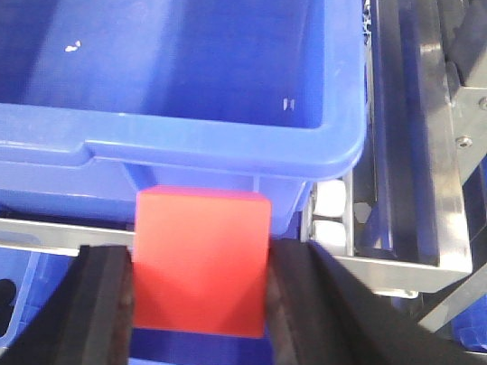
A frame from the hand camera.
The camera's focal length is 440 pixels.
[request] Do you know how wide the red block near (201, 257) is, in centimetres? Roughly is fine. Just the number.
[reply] 3
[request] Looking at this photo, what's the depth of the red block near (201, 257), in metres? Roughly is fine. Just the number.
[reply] 0.11
